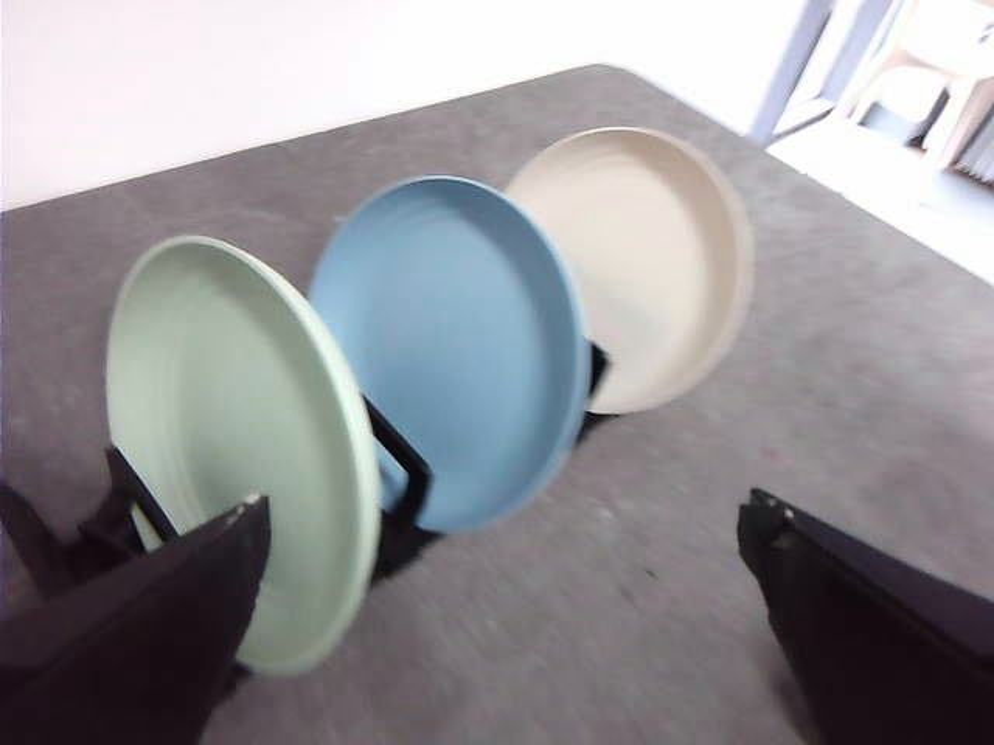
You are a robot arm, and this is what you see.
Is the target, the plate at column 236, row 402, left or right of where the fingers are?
My answer: left.
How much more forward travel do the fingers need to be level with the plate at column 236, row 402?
Around 218 mm forward.
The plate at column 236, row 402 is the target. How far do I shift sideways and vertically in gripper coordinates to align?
It's 138 mm left and 68 mm down.
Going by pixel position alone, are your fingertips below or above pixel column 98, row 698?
In the picture, the fingertips are above pixel column 98, row 698.
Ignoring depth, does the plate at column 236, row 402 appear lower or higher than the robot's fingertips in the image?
In the image, the plate at column 236, row 402 appears higher than the robot's fingertips.
